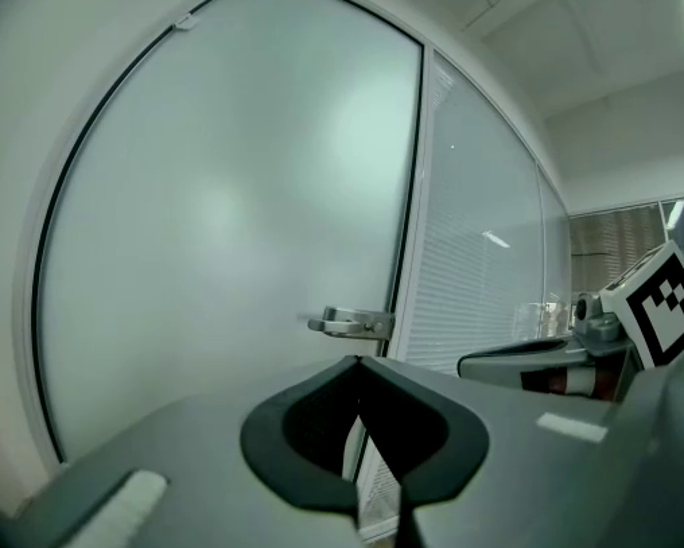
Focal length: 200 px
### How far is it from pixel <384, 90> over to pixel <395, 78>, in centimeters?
11.2 cm

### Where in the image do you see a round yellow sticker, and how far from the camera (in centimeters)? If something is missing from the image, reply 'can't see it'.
can't see it

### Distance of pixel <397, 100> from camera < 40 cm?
no

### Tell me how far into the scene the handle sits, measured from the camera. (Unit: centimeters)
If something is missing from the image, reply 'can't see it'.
46.0 cm

